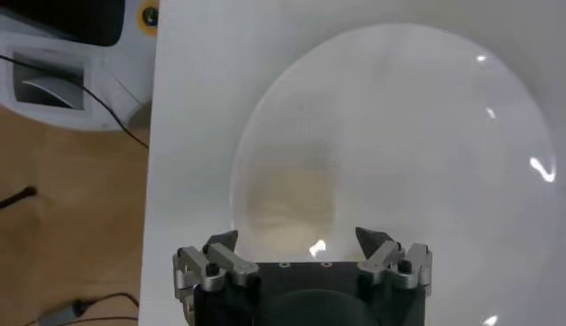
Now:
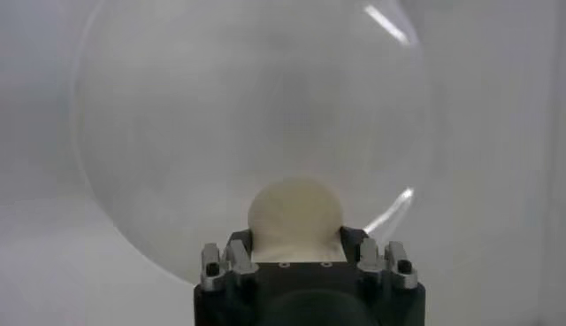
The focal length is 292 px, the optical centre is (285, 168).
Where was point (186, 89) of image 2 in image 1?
[320, 163]
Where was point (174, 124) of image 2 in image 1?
[305, 193]
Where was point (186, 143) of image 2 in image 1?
[312, 210]
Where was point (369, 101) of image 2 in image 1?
[487, 190]
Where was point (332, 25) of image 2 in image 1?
[461, 117]
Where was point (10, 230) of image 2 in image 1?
[160, 266]
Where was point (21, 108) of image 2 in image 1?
[186, 166]
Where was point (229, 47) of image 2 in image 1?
[363, 130]
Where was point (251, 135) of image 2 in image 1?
[370, 210]
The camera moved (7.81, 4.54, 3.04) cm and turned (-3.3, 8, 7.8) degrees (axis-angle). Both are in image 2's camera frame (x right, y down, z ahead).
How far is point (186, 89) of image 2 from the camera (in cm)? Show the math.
Match in image 1: (320, 163)
Lens distortion: small
Without the rotation = (320, 163) rotated by (3.3, -8, -7.8) degrees = (277, 144)
Shift in x = 277 - 186 = 91 px
Pixels from centre = 277 - 285 = -8 px
Depth = (focal length × move right - pixels from centre × move ahead) / shift = (292 × 7.81 - (-8) × 3.04) / 91 = (2280.52 - (-24.32)) / 91 = 2304.84 / 91 = 25.3 cm
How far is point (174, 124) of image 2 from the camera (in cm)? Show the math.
Match in image 1: (305, 193)
Lens distortion: small
Without the rotation = (305, 193) rotated by (3.3, -8, -7.8) degrees = (266, 176)
Shift in x = 266 - 174 = 92 px
Pixels from centre = 266 - 285 = -19 px
Depth = (focal length × move right - pixels from centre × move ahead) / shift = (292 × 7.81 - (-19) × 3.04) / 92 = (2280.52 - (-57.76)) / 92 = 2338.28 / 92 = 25.4 cm
